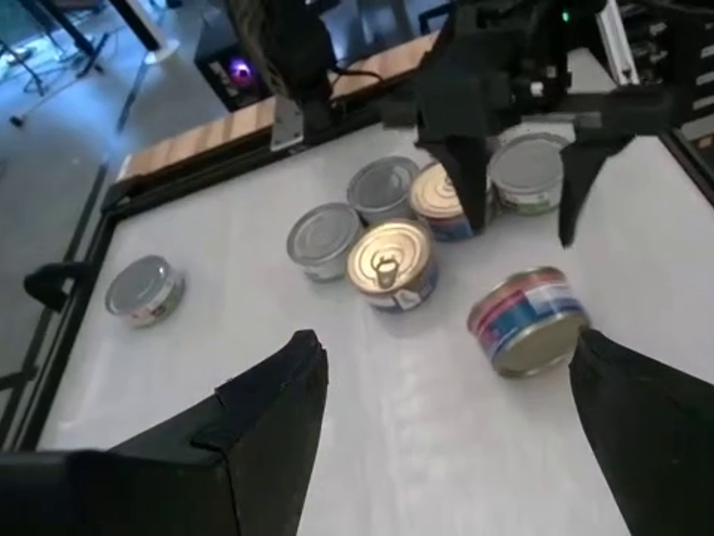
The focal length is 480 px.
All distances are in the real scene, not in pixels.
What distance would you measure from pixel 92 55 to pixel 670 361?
16.465ft

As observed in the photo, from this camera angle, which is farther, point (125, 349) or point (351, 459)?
point (125, 349)

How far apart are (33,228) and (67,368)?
2.758 m

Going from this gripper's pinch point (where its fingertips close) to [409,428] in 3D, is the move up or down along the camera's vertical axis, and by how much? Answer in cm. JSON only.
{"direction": "down", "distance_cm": 11.5}

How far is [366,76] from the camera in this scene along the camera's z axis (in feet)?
2.431

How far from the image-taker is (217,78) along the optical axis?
221.6 cm

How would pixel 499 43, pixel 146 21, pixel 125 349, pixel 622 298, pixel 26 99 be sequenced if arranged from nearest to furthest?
pixel 499 43, pixel 622 298, pixel 125 349, pixel 146 21, pixel 26 99

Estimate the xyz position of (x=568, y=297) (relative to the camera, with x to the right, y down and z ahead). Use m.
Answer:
(0.147, 0.020, 0.320)

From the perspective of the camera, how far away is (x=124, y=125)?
3273mm

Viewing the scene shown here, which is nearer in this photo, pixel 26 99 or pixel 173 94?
pixel 173 94

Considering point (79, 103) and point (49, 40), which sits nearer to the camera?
point (79, 103)

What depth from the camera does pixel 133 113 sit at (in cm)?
332.3

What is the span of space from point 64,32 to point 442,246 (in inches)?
201.86

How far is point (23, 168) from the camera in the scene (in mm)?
3491

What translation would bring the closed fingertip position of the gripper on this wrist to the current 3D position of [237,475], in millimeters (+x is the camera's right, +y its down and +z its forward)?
(-36, 6, -45)

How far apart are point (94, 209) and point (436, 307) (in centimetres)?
279.8

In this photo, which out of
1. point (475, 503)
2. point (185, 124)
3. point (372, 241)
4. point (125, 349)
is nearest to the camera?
point (475, 503)

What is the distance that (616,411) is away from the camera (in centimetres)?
8.2

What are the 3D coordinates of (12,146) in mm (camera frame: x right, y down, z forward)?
(-2539, -899, 3809)

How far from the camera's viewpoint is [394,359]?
17.58 inches

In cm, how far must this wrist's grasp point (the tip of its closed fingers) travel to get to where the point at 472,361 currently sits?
32.3

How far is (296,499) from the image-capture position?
0.085m

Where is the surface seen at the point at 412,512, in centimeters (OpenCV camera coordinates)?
(4.3, 18.7, 36.1)

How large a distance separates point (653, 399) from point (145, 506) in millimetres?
71

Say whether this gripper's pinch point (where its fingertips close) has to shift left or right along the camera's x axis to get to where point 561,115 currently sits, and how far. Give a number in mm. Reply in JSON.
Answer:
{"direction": "right", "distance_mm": 95}

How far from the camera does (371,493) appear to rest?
38.3 cm

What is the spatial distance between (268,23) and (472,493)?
52.5 cm
